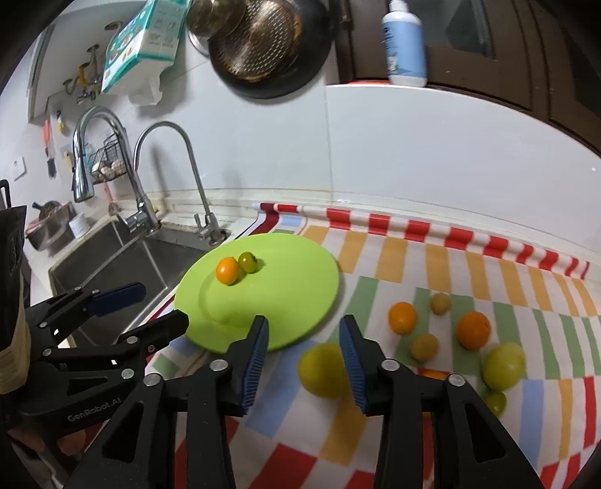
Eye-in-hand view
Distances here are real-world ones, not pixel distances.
What's the distance between pixel (305, 159) and pixel (480, 293)? Round it. Say it as you would aloud.
Answer: Thirty-five centimetres.
Depth reading at pixel (370, 219)? Round it. Say it as you would aloud.
Answer: Thirty-seven centimetres.
Depth ordering question: pixel (322, 152) in front of pixel (406, 357) relative to the camera? Answer yes or no.
Answer: No.
From where the camera sits, does pixel (305, 159) lie nearer than pixel (480, 293)? Answer yes or no.
Answer: No.
